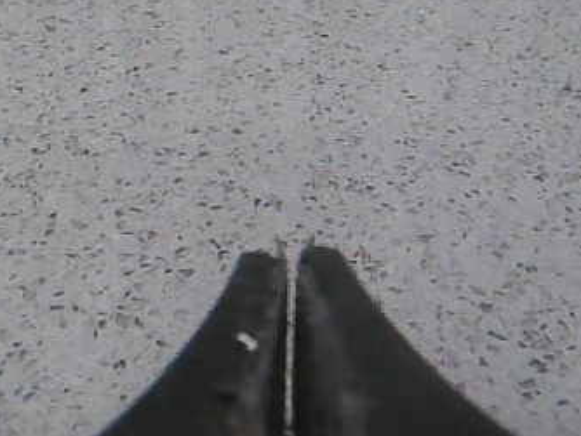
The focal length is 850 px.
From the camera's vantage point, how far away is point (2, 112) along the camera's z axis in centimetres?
22.3

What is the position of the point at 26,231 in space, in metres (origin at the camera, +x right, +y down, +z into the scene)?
(-0.058, 0.003, 0.190)

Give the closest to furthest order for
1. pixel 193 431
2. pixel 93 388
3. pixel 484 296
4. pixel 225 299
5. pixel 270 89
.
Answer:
pixel 193 431, pixel 225 299, pixel 93 388, pixel 484 296, pixel 270 89

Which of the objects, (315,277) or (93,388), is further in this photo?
(93,388)

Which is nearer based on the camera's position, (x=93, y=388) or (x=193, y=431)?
(x=193, y=431)

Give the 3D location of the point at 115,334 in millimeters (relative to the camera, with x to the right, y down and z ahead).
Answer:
(-34, 22, 172)

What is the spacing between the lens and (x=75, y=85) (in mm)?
234

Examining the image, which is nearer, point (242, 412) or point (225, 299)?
point (242, 412)

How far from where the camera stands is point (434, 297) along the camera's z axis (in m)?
0.184

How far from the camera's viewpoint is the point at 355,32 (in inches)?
10.52

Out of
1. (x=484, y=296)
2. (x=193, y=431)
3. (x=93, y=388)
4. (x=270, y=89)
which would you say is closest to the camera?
(x=193, y=431)

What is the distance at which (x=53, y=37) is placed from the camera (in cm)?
25.3

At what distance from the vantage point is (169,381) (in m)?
0.086

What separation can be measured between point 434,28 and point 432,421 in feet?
0.691

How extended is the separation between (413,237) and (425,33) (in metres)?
0.097

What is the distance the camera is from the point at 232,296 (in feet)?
0.350

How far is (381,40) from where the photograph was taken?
0.264 metres

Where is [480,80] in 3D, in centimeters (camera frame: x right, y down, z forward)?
(5.6, -4.0, 24.9)

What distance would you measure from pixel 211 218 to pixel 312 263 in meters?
0.087

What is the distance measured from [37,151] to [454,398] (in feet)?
0.505

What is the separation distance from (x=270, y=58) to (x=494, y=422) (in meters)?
0.186

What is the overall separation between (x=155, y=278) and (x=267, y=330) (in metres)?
0.088

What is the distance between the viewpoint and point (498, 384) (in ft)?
0.552
